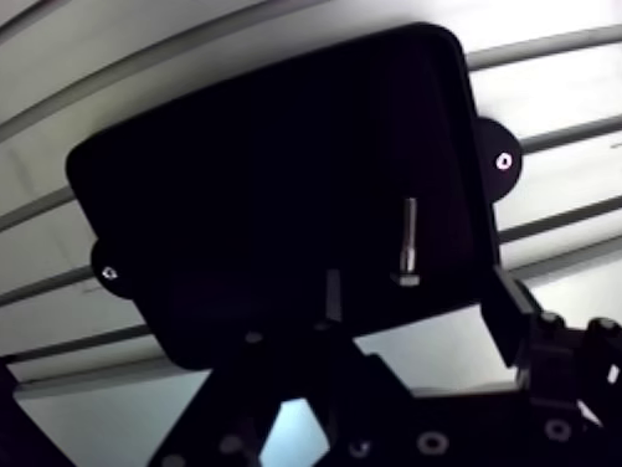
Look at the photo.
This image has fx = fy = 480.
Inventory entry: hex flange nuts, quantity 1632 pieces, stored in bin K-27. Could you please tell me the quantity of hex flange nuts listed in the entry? 1632 pieces
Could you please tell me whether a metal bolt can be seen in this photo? Yes, a metal bolt can be seen.
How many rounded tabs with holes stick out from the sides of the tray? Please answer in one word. Two
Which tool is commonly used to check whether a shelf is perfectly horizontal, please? A spirit level
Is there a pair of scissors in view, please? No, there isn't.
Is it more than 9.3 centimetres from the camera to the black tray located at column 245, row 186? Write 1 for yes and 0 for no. 1
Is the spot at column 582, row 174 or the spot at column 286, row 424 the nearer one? the spot at column 582, row 174
